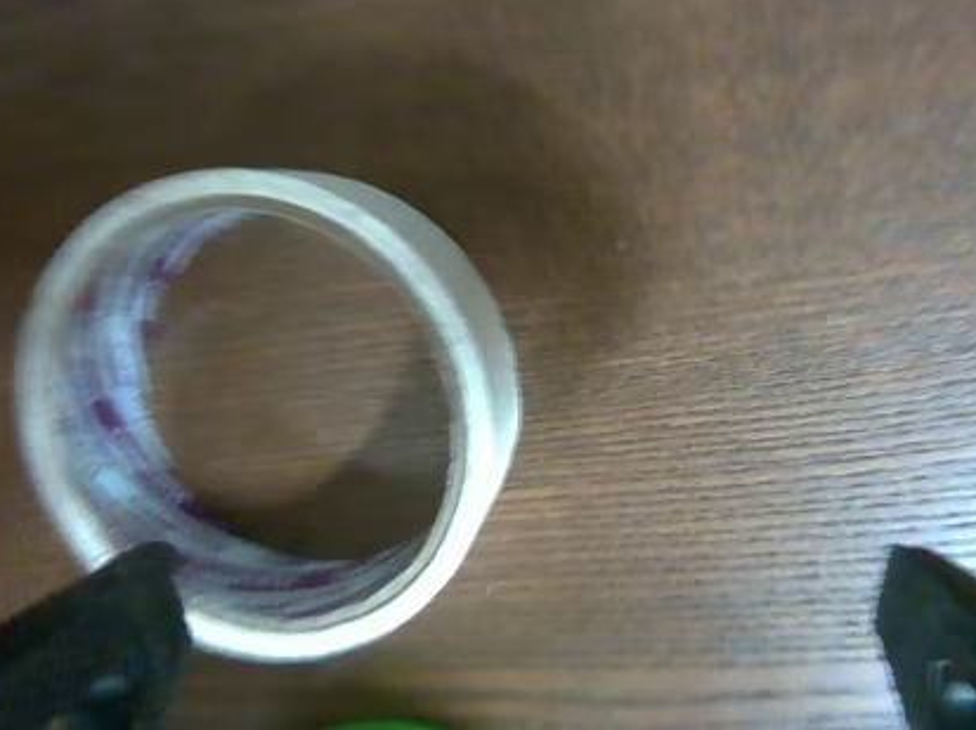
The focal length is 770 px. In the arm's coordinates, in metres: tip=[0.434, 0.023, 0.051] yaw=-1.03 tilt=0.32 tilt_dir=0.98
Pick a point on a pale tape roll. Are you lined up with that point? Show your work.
Pale tape roll: at (284, 608)
Where the gripper would land: (581, 431)
Gap right in the image ≈ -0.057 m
Gap up in the image ≈ -0.033 m
Image right, in the arm's axes = (cos(yaw), sin(yaw)) = (cos(-1.03), sin(-1.03)) = (0.515, -0.857)
Image up, in the arm's axes = (-sin(yaw), cos(yaw)) = (0.857, 0.515)
Move = gap right × image right + gap up × image up = -0.057 × (0.515, -0.857) + (-0.033) × (0.857, 0.515) = (-0.058, 0.032) m
New position = tip + move = (0.434, 0.023) + (-0.058, 0.032) = (0.376, 0.055) m
Distance to move = √((-0.058)² + 0.032²) = 0.066 m
Lined up (within 0.02 m)? 0.066 ≥ 0.02, so no
